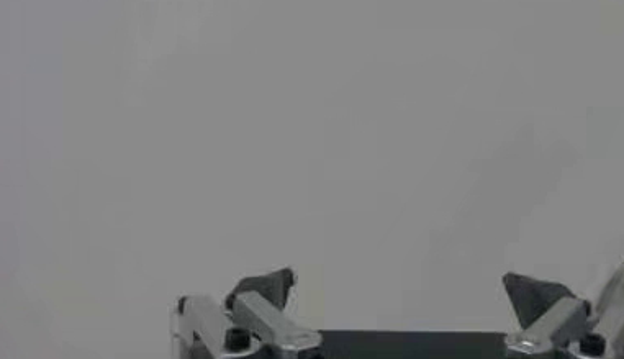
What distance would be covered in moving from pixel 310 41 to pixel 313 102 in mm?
73

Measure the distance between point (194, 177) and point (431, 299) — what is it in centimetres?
31.3

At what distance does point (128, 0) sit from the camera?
0.672 m

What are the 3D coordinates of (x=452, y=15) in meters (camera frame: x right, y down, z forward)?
(0.167, -0.194, 0.613)

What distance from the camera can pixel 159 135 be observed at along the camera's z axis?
67.2cm

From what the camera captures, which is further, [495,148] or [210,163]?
[210,163]

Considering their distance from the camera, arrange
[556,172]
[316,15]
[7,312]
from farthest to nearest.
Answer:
1. [7,312]
2. [316,15]
3. [556,172]

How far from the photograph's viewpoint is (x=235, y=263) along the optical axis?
2.143 feet

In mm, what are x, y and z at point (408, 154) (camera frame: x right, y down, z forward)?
(115, -29, 625)

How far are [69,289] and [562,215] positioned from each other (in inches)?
23.07

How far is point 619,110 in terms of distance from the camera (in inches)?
22.58

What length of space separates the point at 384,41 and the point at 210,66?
0.211m

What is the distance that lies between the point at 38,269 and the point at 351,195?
0.385 m

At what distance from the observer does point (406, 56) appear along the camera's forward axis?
62.5 centimetres

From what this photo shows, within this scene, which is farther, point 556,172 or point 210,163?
point 210,163

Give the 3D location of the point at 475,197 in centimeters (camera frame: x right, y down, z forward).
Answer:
(19.1, 2.1, 61.1)

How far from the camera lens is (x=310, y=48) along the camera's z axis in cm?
64.4

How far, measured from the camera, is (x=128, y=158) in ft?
2.223

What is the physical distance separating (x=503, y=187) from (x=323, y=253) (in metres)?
0.223

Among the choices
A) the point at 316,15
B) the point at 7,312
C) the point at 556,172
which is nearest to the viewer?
the point at 556,172

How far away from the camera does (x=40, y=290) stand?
2.263ft

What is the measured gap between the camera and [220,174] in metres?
0.660

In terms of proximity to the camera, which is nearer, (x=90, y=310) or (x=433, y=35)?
(x=433, y=35)
